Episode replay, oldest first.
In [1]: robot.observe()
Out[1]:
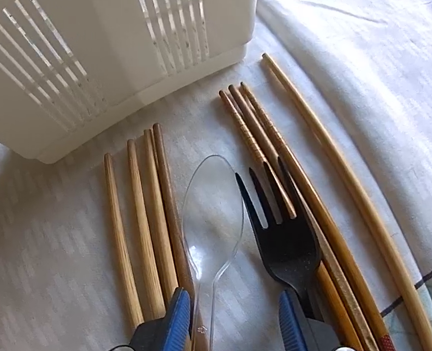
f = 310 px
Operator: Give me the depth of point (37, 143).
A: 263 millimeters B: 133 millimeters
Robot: B
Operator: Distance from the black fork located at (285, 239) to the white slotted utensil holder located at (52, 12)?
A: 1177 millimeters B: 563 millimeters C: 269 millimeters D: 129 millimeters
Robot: D
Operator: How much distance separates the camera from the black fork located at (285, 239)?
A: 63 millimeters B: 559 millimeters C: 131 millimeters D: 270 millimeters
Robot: C
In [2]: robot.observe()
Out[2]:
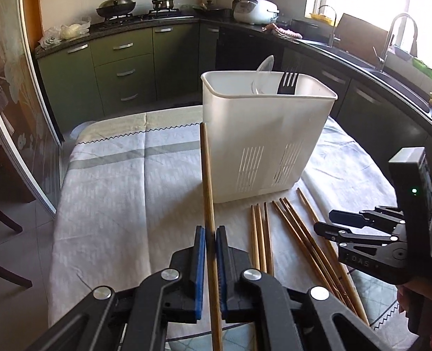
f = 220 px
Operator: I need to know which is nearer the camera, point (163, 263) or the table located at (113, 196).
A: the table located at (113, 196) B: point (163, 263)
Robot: B
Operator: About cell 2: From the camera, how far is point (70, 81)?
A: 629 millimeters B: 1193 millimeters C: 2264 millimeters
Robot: B
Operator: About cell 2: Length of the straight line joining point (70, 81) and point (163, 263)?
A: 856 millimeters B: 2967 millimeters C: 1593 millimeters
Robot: C
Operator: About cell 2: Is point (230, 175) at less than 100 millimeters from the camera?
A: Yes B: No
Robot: B
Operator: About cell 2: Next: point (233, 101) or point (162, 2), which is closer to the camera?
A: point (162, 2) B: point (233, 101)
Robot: B
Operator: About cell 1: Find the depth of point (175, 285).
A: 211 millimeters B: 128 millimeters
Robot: B
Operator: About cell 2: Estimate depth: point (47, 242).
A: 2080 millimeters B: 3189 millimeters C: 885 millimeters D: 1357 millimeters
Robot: C
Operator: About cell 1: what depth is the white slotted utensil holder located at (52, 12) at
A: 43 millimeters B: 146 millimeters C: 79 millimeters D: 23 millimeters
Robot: C
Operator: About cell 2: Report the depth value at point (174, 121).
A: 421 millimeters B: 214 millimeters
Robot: A
